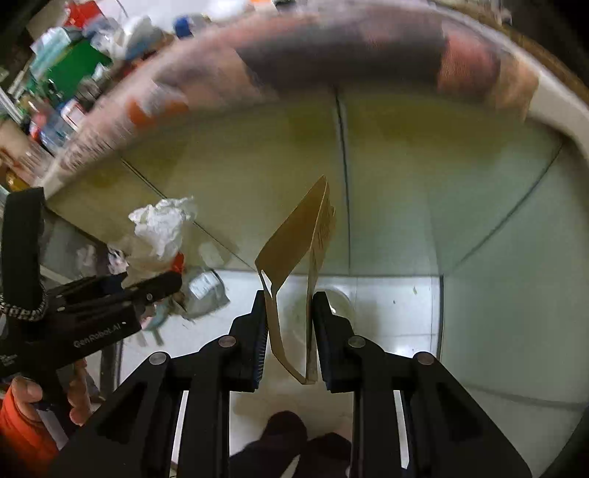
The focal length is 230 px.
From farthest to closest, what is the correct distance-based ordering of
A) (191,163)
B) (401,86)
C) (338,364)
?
(191,163)
(401,86)
(338,364)

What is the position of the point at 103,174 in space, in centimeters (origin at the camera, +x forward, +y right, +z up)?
(26.2, -29.7, 11.1)

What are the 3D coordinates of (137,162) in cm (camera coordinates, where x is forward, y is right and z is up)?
(24.1, -20.3, 10.9)

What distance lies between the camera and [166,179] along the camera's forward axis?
0.293m

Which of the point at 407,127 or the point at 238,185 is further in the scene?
the point at 238,185

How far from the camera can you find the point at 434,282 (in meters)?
0.673

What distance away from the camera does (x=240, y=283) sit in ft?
2.862

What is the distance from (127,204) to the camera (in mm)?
387

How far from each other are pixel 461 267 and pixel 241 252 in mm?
634

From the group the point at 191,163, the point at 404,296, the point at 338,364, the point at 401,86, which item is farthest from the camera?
the point at 404,296

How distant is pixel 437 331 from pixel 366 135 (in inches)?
28.72

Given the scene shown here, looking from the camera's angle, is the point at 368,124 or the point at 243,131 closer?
the point at 368,124

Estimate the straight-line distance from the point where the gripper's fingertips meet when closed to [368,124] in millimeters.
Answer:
166

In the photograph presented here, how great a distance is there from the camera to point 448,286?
1.930 ft

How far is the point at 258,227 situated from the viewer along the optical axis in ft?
1.441

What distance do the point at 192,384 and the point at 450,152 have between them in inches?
10.66

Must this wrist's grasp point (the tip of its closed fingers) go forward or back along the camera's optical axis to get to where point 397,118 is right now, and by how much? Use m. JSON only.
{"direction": "forward", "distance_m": 0.029}

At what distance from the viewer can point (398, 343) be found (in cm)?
63.5

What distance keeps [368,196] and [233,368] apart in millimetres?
274

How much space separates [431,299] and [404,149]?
2.186ft

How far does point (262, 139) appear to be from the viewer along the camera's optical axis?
211 millimetres

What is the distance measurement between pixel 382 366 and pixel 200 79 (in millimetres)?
203

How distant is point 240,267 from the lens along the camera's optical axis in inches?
32.51

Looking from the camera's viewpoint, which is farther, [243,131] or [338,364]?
[243,131]

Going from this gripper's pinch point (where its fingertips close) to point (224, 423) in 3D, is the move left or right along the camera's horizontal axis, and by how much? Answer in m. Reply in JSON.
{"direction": "left", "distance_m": 0.019}

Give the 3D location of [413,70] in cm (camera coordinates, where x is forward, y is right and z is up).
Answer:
(9.9, 8.3, 11.4)

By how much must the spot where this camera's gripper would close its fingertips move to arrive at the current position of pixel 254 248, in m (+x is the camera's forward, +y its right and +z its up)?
(0.454, -0.089, 0.023)
